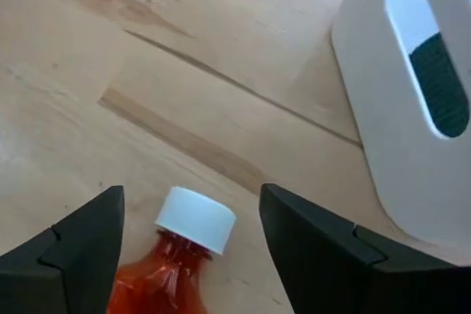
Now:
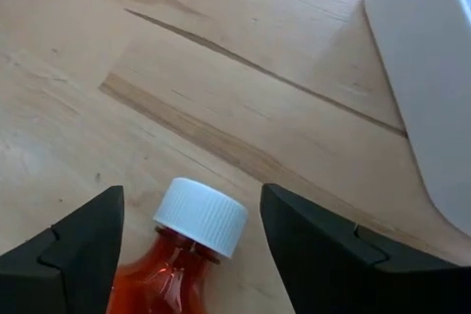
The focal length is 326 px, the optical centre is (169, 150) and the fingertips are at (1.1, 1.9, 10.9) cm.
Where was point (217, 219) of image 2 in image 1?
[209, 222]
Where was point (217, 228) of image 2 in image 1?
[209, 229]
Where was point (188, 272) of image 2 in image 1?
[186, 268]
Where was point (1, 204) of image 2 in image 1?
[7, 209]
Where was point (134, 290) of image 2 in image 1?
[137, 285]
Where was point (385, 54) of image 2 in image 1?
[347, 79]
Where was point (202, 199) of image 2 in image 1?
[197, 204]
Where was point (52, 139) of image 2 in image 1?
[54, 149]
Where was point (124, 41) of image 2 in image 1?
[121, 58]
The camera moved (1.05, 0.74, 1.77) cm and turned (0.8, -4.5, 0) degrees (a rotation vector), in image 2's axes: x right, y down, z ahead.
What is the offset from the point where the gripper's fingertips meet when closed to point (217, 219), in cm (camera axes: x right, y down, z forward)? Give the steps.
Match in image 1: (209, 222)
Lens distortion: small, but the point shifts too little to triangulate reliably
Depth by eye ≈ 10.8 cm
Right of the camera = (x − centre x) × depth / focal length = (217 − 169) × 10.8 / 326 = 1.6 cm
Down from the camera = (y − centre y) × depth / focal length = (219 − 150) × 10.8 / 326 = 2.3 cm
Offset = (right, down, depth) − fingertips = (1.6, 2.3, 10.8) − (1.1, 1.9, 10.9) = (0.5, 0.4, -0.1) cm
If I closed now, would that point be between the fingertips? yes
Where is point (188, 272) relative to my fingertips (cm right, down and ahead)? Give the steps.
Match in image 1: (186, 268)
Lens distortion: small
With the camera's turn undone = (186, 268) rotated by (-0.8, 4.5, 0) degrees = (212, 274)
Shift in x = 212 − 188 = 24 px
Pixels from centre = 212 − 169 = 43 px
Depth = (focal length × move right − pixels from centre × move ahead) / shift = (326 × 1.05 − 43 × 1.77) / 24 = (342.3 − 76.11) / 24 = 266.19 / 24 = 11.1 cm
Right of the camera = (x − centre x) × depth / focal length = (188 − 169) × 11.1 / 326 = 0.6 cm
Down from the camera = (y − centre y) × depth / focal length = (272 − 150) × 11.1 / 326 = 4.2 cm
Offset = (right, down, depth) − fingertips = (0.6, 4.2, 11.1) − (1.1, 1.9, 10.9) = (-0.5, 2.3, 0.2) cm
If I closed now, would that point be between the fingertips? no
